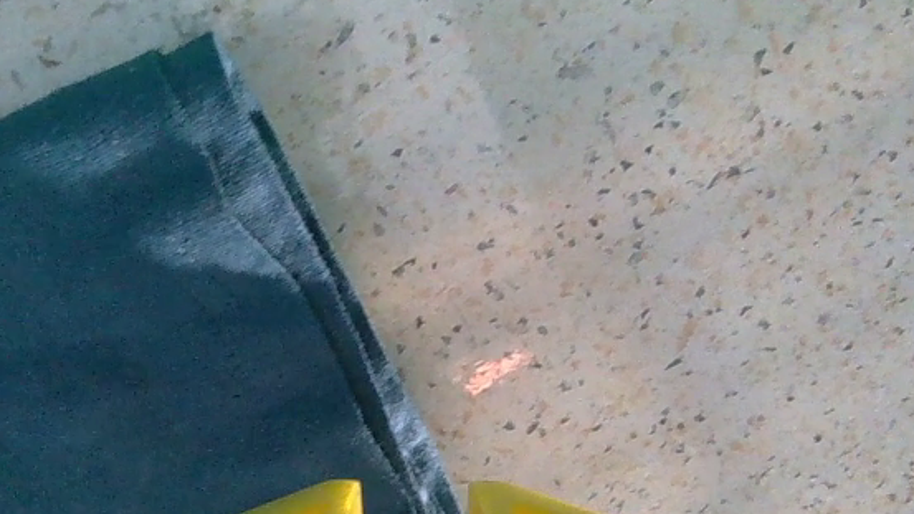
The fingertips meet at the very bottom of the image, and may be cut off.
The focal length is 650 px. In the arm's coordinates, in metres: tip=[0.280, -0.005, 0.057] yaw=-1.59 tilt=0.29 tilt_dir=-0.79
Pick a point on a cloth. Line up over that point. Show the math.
Cloth: at (129, 352)
Going straight down, the gripper lands at: (372, 395)
Error right in the picture ≈ -0.045 m
Error up in the picture ≈ 0.014 m
Picture right, in the arm's axes = (cos(yaw), sin(yaw)) = (cos(-1.59), sin(-1.59)) = (-0.019, -1.000)
Picture up, in the arm's axes = (-sin(yaw), cos(yaw)) = (1.000, -0.019)
Move = error right · picture right + error up · picture up = -0.045 · (-0.019, -1.000) + 0.014 · (1.000, -0.019) = (0.015, 0.045) m
New position = tip + move = (0.280, -0.005) + (0.015, 0.045) = (0.295, 0.040) m
Length of the move = √(0.015² + 0.045²) = 0.047 m
Lined up before moving (within 0.02 m)? 0.047 ≥ 0.02, so no
